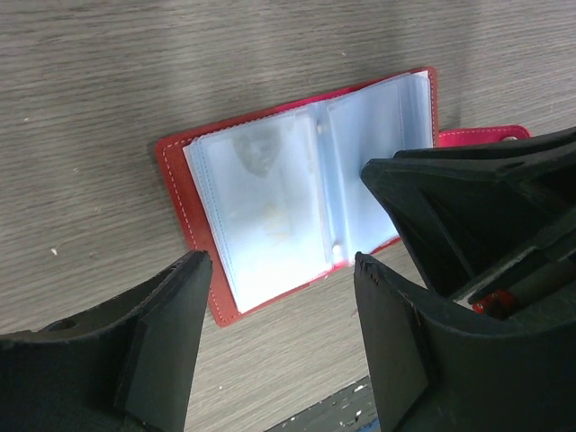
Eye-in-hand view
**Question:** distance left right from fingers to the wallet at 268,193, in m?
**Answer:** Left by 0.006 m

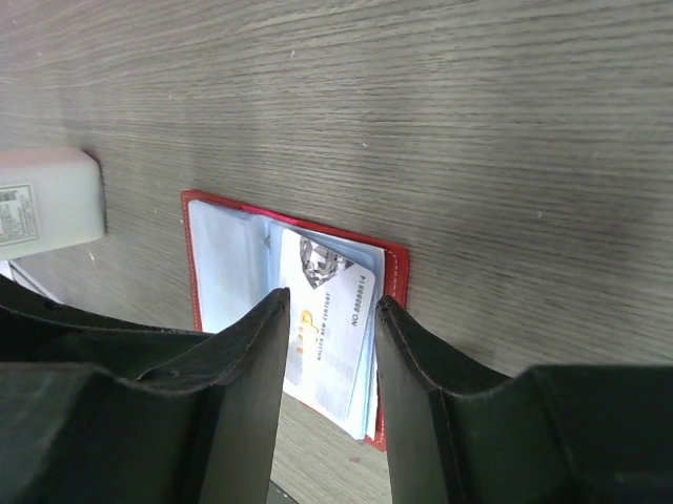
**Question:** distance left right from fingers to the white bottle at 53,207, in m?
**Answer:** Left by 0.221 m

